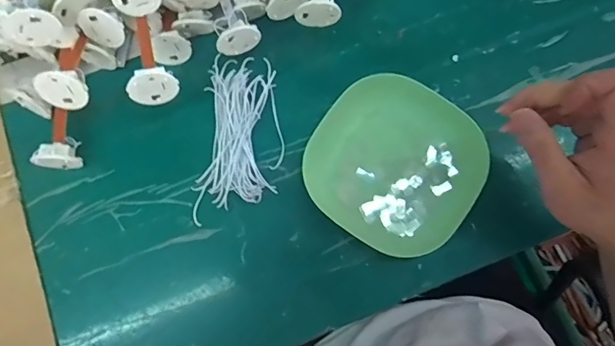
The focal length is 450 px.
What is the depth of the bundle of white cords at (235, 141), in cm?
40.4
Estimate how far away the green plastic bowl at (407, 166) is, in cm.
38.9
